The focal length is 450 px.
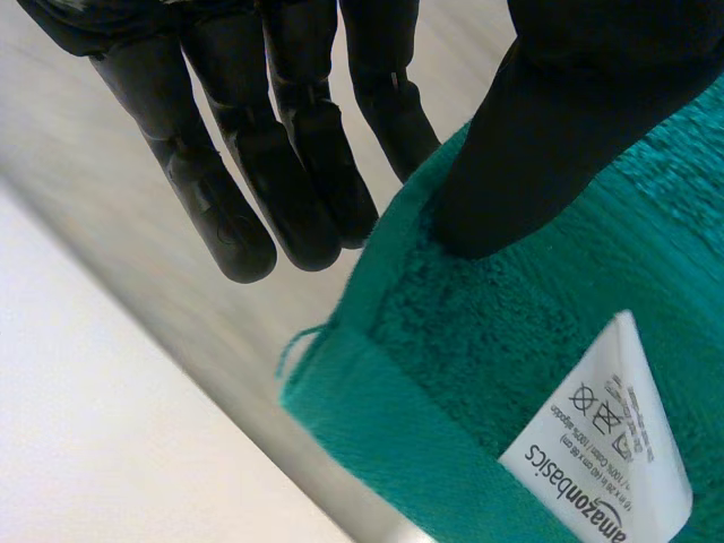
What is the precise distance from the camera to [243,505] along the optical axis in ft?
1.672

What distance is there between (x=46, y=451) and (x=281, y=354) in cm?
29.5

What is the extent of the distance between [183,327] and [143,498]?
0.214 metres

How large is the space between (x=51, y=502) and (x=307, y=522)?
0.301 meters

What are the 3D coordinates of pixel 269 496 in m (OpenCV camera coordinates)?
(-0.114, 0.269, 0.538)

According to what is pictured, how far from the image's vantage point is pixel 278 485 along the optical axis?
569 millimetres

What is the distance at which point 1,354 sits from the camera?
531mm

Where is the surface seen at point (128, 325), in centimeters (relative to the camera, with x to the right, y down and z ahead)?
(-31.3, 6.7, 59.0)

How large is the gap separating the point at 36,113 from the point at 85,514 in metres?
0.529

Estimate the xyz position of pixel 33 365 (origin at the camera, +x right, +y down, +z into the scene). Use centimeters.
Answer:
(-40.5, 11.1, 54.0)

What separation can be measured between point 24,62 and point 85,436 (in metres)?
0.509

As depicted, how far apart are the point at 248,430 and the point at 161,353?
0.158 metres

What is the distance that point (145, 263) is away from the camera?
61.2 centimetres

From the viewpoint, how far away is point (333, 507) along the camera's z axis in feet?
2.019

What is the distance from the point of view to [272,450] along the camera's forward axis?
0.615 meters

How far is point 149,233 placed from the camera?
23.97 inches

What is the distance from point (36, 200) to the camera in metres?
0.615

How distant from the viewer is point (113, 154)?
23.86 inches
